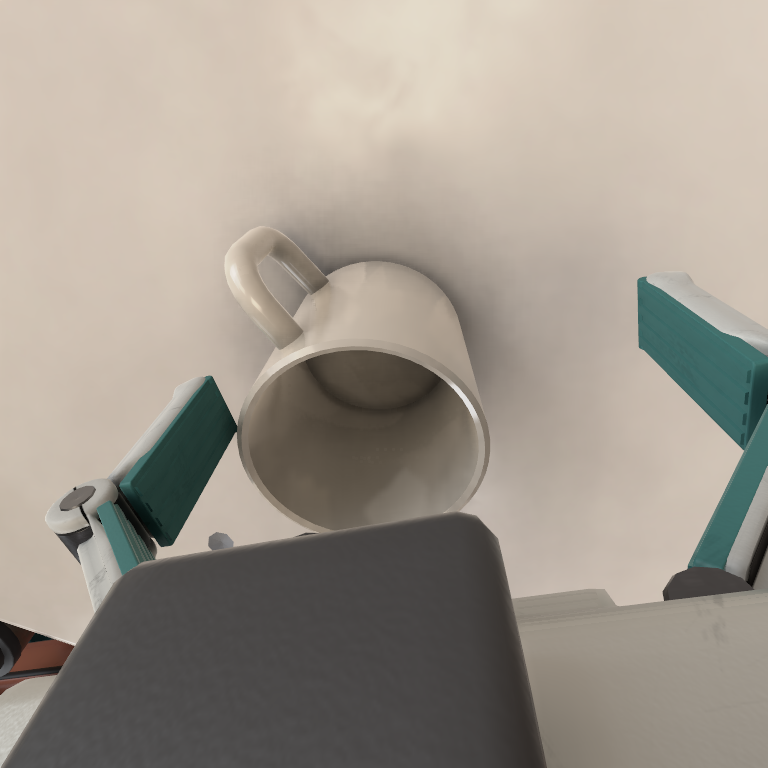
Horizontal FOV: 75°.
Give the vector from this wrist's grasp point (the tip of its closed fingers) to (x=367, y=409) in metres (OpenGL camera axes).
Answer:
(-0.021, -0.022, -0.101)

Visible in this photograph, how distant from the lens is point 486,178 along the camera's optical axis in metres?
0.22

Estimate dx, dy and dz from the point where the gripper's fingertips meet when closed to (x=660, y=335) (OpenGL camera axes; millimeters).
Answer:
(70, 6, 26)

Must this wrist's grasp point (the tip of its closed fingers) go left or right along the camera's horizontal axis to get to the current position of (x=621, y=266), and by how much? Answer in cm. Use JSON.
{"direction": "right", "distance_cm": 10.1}

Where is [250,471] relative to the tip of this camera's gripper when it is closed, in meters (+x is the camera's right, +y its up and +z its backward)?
(-0.061, -0.041, -0.011)

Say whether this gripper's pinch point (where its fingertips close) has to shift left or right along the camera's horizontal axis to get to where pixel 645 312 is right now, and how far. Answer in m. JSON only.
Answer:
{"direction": "right", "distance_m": 0.068}

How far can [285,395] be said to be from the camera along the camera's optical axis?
0.23 meters

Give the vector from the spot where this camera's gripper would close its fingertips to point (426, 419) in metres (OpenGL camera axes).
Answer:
(0.010, -0.026, -0.077)

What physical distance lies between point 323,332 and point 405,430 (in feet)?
0.33

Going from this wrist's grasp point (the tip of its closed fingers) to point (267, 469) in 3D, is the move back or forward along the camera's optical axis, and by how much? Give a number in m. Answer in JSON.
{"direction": "forward", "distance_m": 0.021}

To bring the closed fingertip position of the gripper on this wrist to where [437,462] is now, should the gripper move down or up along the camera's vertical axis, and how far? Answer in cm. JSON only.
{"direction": "down", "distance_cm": 4.2}

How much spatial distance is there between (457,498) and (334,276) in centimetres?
11.2

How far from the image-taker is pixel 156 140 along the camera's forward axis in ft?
0.71

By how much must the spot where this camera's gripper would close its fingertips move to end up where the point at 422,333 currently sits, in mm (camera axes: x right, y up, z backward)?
(2, 9, 1)

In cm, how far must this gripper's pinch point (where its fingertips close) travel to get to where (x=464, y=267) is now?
8.6

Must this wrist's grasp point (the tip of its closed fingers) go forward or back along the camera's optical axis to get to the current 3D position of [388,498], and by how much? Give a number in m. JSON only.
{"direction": "forward", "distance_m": 0.042}

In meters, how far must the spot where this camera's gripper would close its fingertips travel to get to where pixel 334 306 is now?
0.04

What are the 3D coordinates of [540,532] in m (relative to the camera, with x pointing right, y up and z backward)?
(0.102, -0.097, -0.324)

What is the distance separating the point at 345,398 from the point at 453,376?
12.0cm

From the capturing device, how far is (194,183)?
22.5cm
